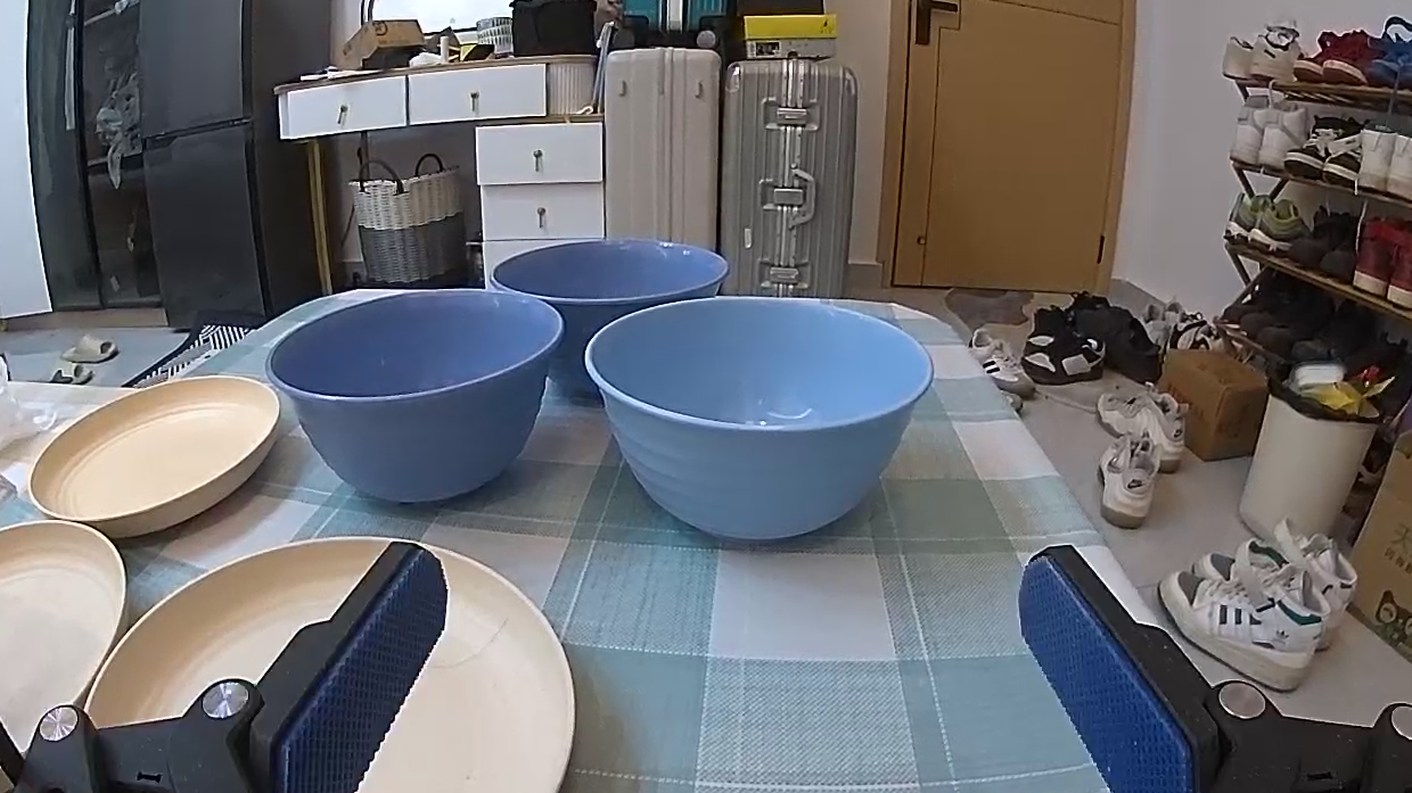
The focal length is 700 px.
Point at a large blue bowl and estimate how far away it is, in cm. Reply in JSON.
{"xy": [779, 435], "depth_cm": 27.6}
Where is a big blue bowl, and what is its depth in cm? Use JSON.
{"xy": [444, 404], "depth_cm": 30.6}
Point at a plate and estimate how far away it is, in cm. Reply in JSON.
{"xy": [469, 768], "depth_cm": 20.6}
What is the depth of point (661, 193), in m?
1.89
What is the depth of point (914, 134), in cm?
237.5
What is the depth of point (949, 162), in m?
2.41
